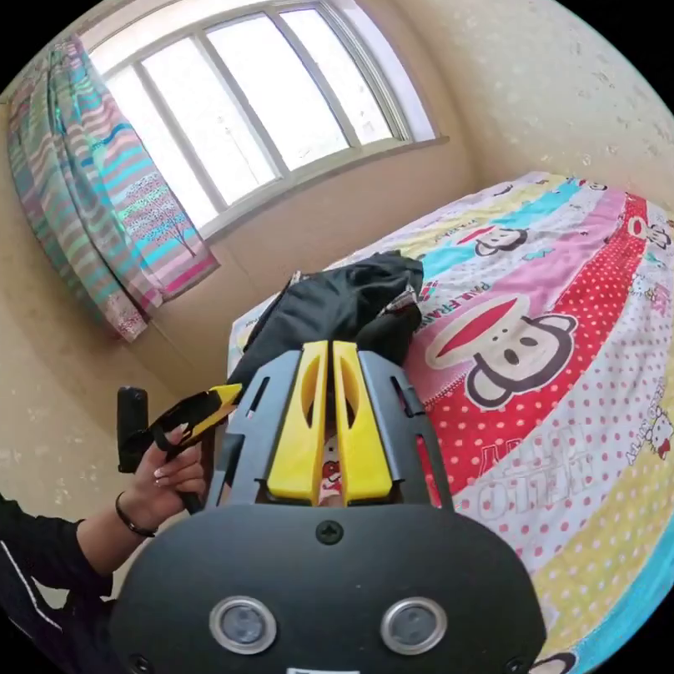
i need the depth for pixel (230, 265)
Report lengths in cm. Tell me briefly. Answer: The z-distance from the camera to pixel (230, 265) is 106.6 cm.
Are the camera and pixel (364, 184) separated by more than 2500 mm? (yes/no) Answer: No
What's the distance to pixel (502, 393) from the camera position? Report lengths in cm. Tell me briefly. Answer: From the viewpoint of this photo, pixel (502, 393) is 23.3 cm away.
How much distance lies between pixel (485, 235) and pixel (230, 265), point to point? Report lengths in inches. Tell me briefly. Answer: The 3D distance between pixel (485, 235) and pixel (230, 265) comes to 42.3 in.
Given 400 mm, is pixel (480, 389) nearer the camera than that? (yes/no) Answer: Yes
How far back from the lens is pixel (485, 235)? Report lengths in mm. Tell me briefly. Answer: The range from the camera to pixel (485, 235) is 540 mm.
